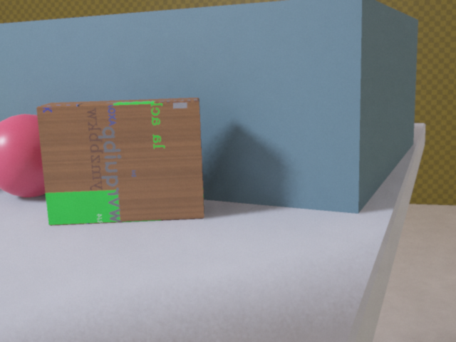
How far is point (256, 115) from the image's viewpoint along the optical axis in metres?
0.321

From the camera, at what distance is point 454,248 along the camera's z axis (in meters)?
2.880

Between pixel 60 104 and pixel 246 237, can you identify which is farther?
pixel 60 104

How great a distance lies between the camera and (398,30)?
1.325 feet

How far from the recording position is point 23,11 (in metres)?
4.183

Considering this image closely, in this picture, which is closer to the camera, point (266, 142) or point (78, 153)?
point (78, 153)

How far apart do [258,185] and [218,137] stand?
3.9 cm

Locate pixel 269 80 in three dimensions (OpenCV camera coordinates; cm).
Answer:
(2.4, -5.3, 31.3)

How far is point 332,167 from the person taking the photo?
12.11 inches

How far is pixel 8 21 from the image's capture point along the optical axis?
4231mm

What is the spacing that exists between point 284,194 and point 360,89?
0.252 ft

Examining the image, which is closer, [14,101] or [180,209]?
[180,209]

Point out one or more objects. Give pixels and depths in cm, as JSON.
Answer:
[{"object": "ball", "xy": [21, 157], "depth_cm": 34.1}]

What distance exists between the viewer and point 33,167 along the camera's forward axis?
34.4 centimetres

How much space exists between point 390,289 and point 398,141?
6.961 ft

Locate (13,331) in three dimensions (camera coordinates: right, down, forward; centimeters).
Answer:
(-7.3, 5.5, 18.3)

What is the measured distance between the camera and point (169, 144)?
29.6 centimetres

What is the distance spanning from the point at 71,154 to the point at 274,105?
0.390 ft
